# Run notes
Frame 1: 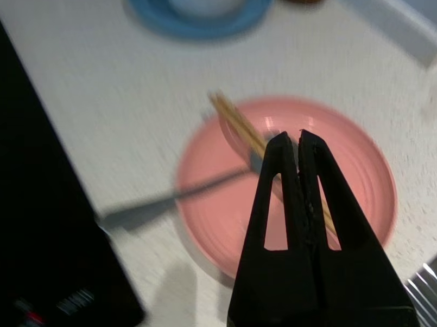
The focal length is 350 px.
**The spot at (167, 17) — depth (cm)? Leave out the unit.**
44

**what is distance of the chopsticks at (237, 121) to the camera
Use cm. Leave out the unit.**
34

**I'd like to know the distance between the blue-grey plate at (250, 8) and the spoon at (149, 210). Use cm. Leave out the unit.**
29

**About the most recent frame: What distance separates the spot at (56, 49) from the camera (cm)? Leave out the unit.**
42

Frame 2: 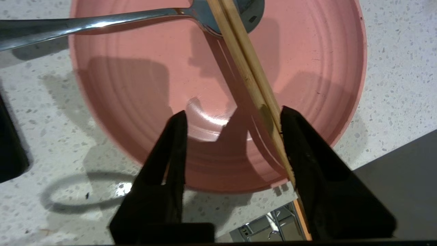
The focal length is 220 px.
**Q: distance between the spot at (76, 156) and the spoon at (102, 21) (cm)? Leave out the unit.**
9

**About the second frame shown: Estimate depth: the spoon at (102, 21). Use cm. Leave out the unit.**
14

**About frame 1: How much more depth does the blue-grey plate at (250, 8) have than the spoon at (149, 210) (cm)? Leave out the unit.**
13

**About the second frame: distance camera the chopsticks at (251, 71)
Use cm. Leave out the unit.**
14

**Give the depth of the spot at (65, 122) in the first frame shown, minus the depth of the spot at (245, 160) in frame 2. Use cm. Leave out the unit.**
20

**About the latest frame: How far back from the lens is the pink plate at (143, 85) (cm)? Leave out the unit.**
16

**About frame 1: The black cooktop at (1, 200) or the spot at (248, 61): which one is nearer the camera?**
black cooktop at (1, 200)

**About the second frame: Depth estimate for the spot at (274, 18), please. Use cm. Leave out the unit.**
18

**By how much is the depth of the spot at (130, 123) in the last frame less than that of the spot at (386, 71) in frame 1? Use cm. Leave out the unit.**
27

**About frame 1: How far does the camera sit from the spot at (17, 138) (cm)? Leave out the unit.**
36

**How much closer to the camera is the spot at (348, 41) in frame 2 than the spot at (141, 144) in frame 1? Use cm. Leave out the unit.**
19

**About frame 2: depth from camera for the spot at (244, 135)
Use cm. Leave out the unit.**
17

